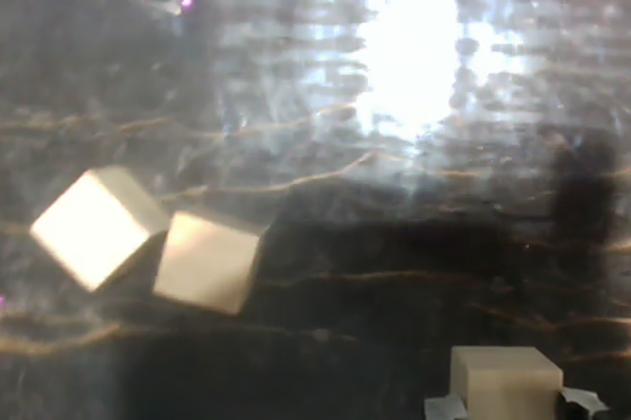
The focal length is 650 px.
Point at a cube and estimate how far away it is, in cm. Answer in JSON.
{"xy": [105, 217], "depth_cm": 22.3}
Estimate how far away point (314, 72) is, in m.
0.247
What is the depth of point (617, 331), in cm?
27.2
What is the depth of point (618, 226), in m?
0.264
